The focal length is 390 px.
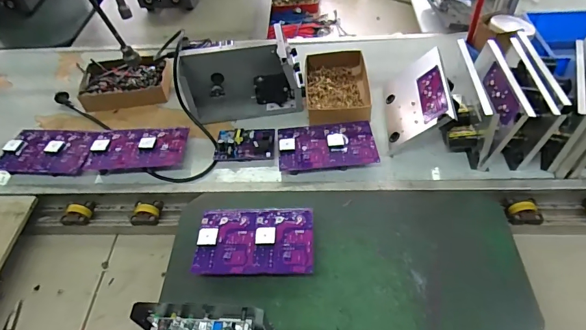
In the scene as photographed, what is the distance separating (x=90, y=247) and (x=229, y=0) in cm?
89.5

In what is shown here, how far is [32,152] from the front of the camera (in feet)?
2.753

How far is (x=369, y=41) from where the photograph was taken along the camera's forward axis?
111.6cm

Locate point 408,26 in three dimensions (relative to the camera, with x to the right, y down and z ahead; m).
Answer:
(0.354, -0.425, 1.188)

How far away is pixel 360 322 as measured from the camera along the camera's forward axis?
1.941 ft

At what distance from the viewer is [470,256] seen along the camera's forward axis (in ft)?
2.087

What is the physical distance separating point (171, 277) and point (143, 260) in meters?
0.150

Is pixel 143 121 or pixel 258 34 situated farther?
pixel 258 34

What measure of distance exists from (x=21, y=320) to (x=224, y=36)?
79.8 cm

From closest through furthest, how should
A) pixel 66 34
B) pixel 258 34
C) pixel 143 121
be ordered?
pixel 143 121 < pixel 258 34 < pixel 66 34

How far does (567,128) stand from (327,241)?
0.488 meters

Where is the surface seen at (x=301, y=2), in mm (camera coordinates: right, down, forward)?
(30, -565, 1344)

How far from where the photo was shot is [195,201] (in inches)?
29.01

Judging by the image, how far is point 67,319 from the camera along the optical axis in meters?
0.701

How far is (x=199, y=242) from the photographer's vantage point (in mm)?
655

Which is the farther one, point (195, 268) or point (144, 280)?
point (144, 280)

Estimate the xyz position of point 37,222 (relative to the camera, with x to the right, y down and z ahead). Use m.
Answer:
(-0.525, 0.118, 0.795)

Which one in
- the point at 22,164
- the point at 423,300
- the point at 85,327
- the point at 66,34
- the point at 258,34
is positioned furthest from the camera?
the point at 66,34

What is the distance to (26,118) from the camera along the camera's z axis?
93.7cm

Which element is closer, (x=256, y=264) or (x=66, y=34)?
(x=256, y=264)

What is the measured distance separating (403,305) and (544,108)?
0.422 m

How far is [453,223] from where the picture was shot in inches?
26.59

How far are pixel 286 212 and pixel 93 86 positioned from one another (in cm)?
61.5
